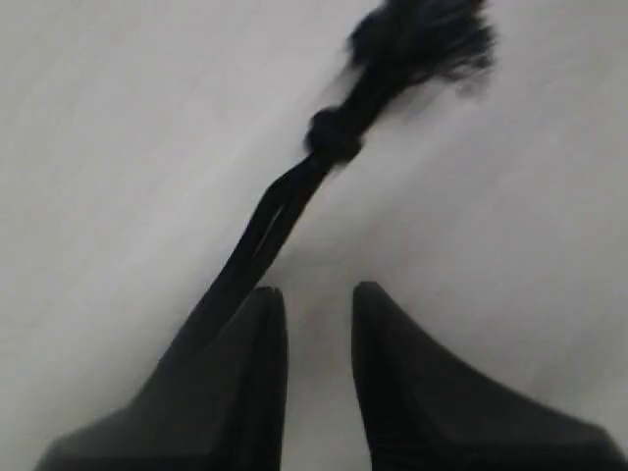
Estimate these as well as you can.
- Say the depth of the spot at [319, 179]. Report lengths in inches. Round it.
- Around 7 inches.
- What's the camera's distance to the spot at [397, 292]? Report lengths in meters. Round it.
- Its depth is about 0.18 meters.
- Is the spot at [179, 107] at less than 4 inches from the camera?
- no
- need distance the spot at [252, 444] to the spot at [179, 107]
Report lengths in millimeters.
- Looks like 134 millimeters.
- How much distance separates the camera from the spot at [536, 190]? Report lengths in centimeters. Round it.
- Looks like 17 centimeters.
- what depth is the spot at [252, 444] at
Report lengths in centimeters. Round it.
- Close to 8 centimeters.
